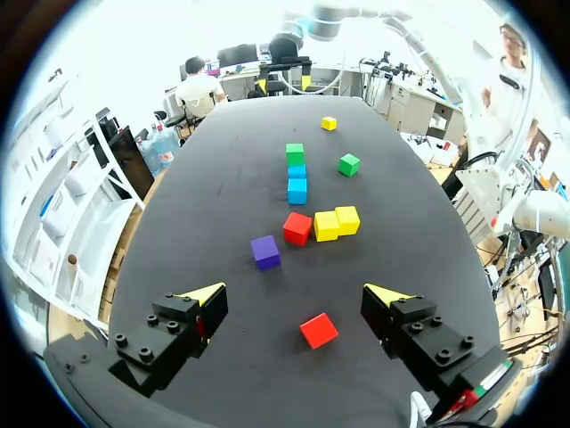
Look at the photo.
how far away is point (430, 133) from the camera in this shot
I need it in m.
1.696 m.
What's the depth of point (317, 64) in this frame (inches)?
75.5 in.
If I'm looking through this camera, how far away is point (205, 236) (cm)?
27.5 cm.
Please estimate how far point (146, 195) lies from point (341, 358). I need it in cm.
205.1 cm.
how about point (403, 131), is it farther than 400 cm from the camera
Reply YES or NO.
NO.
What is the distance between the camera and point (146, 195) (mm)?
1460 mm.
